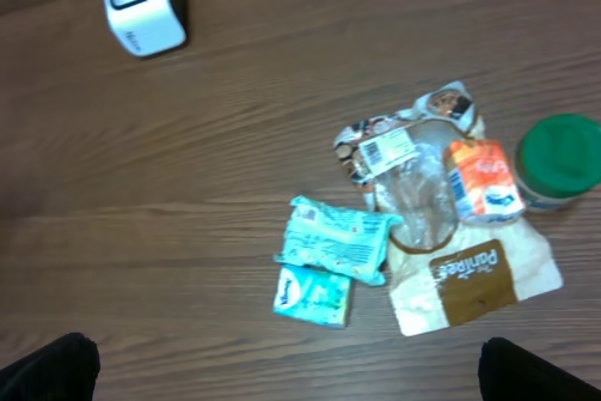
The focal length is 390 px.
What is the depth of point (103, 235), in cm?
51.4
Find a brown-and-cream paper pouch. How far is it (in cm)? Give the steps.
Location: (474, 278)
Endpoints: (409, 109), (484, 313)
Apparent span = sqrt((484 - 409)^2 + (313 - 109)^2) = 217 px
Physical span ≈ 21.4 cm
Depth = focal length * physical span / apparent span = 390 * 21.4 / 217 = 38.5 cm
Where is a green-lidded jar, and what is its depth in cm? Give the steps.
Location: (564, 152)
Endpoints: (542, 119), (582, 194)
Apparent span = sqrt((582 - 542)^2 + (194 - 119)^2) = 85 px
Physical span ≈ 6.7 cm
Depth = focal length * physical span / apparent span = 390 * 6.7 / 85 = 30.7 cm
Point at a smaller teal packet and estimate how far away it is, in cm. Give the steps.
Location: (314, 295)
Endpoints: (276, 288), (350, 303)
Apparent span = sqrt((350 - 276)^2 + (303 - 288)^2) = 76 px
Physical span ≈ 7.8 cm
Depth = focal length * physical span / apparent span = 390 * 7.8 / 76 = 40.0 cm
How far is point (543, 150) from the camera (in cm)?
30.9
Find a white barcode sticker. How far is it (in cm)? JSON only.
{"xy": [386, 149], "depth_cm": 39.6}
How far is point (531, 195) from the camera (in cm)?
33.3
